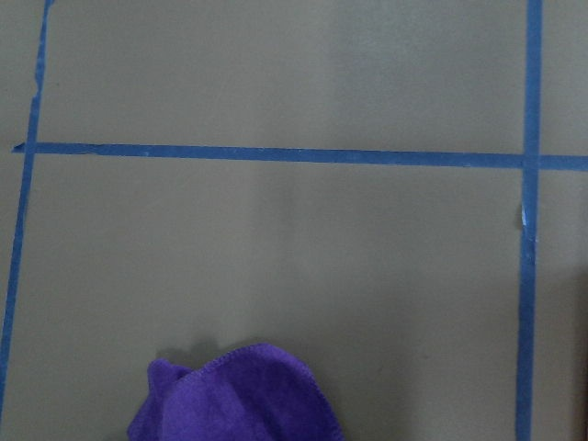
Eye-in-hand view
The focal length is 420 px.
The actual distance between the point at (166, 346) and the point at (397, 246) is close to 7.6 inches.
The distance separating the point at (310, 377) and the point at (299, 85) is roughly 8.5 inches.
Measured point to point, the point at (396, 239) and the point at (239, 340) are 5.5 inches apart.
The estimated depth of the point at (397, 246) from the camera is 12.0 inches.
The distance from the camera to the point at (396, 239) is 12.0 inches.
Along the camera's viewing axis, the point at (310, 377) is 11.8 inches out.
